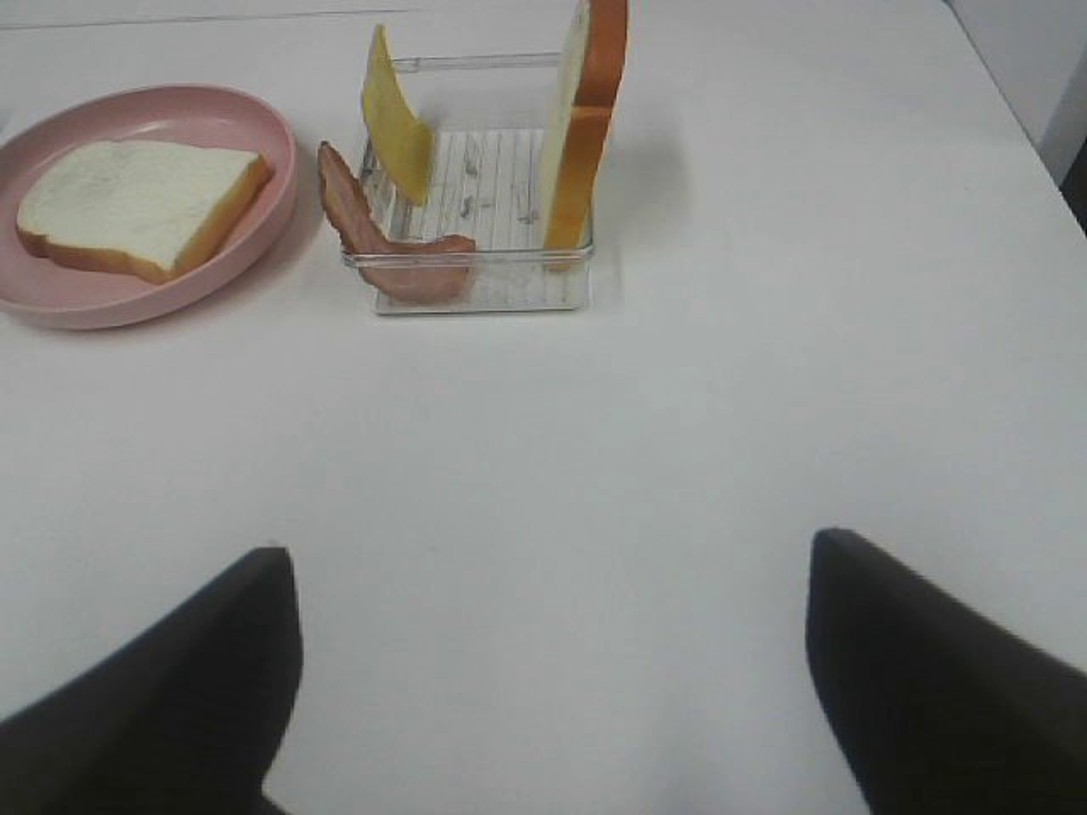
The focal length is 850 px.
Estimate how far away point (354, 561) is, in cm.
38.2
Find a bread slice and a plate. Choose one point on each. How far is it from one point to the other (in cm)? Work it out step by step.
Bread slice: at (141, 207), depth ≈ 50.5 cm
Plate: at (51, 296), depth ≈ 49.1 cm
Gap across the image ≈ 7.0 cm
Depth gap = 50.5 − 49.1 = 1.4 cm
Distance = √(gap across the image² + depth gap²) = √(7.0² + 1.4²) = 7.1 cm
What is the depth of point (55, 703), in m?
0.079
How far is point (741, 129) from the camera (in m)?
0.567
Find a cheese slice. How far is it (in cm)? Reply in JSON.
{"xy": [401, 140], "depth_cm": 53.1}
